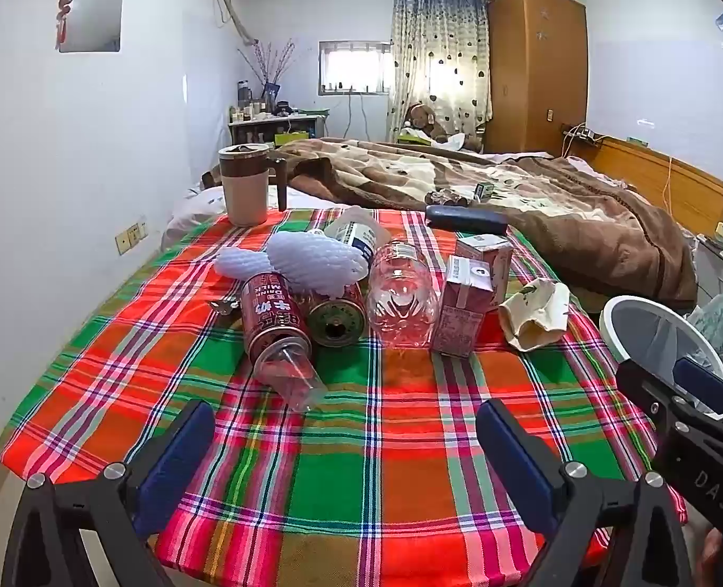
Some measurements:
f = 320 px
farther object (the red milk bottle at (275, 329) | the dark case at (467, 219)): dark case
the point at (165, 111) depth from viewpoint (millimeters): 1299
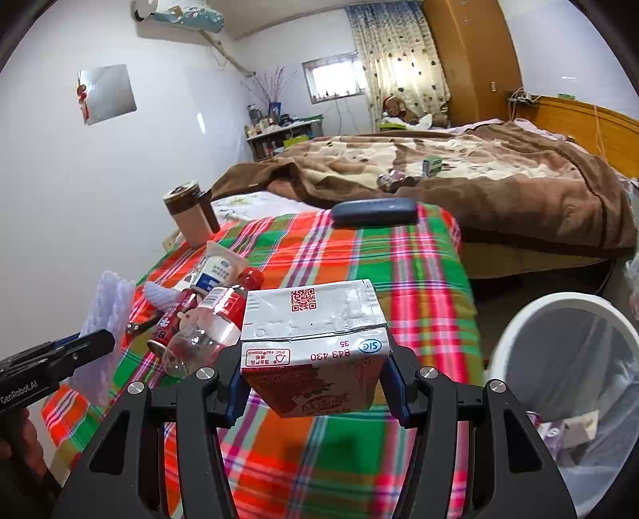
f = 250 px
farther object (the point at (298, 358) | the point at (142, 177)): point at (142, 177)
the red-and-white drink carton at (315, 351) depth from viewpoint (millimeters): 81
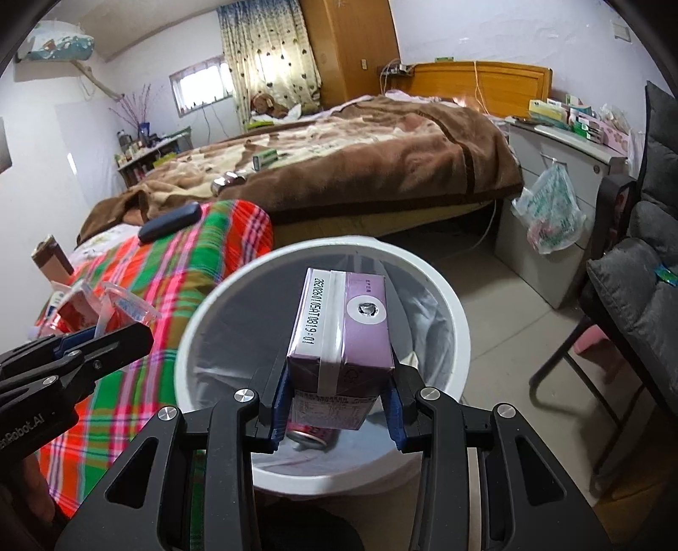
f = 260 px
farther object (the point at (509, 187) | the purple rectangular drink carton at (343, 326)): point at (509, 187)
the grey cabinet at (523, 243) depth from viewpoint (millimeters): 731
